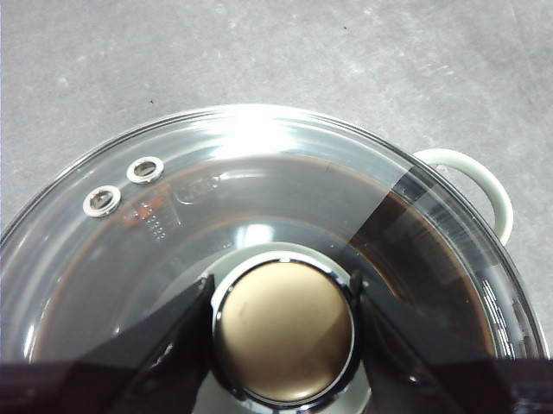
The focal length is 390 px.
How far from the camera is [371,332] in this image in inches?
4.29

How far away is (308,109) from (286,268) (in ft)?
0.95

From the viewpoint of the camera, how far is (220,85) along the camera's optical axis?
393 mm

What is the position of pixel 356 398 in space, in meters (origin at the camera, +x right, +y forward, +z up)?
(0.023, 0.124, -0.060)

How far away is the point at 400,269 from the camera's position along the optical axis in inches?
7.32

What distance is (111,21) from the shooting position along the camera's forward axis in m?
0.42

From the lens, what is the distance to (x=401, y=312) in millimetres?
100

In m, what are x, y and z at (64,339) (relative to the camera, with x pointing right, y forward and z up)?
(-0.094, 0.170, -0.057)

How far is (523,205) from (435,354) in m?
0.34

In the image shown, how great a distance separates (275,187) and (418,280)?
81mm

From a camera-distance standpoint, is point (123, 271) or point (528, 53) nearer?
point (123, 271)

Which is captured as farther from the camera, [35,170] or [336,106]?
[336,106]

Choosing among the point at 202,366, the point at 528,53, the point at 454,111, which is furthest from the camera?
the point at 528,53

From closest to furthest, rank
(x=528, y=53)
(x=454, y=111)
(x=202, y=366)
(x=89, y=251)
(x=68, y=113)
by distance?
(x=202, y=366) < (x=89, y=251) < (x=68, y=113) < (x=454, y=111) < (x=528, y=53)

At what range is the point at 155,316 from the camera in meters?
0.10

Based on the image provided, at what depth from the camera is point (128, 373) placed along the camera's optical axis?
0.07m

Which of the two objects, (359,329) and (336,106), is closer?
(359,329)

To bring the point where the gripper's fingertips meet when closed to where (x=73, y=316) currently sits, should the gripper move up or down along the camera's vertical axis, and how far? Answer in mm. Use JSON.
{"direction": "down", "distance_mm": 21}

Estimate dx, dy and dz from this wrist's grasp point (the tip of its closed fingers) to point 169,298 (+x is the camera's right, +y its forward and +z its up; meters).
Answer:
(-0.053, 0.053, -0.016)

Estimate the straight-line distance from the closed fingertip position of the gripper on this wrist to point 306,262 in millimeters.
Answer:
13

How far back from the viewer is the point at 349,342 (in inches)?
4.59

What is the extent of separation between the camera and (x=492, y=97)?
1.343 ft

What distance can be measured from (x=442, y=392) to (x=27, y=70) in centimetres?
45.0

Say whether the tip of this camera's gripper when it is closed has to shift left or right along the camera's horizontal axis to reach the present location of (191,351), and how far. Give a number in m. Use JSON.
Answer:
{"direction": "left", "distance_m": 0.024}

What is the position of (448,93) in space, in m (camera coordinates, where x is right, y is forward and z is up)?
(0.171, 0.408, 0.118)

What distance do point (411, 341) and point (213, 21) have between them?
16.76 inches
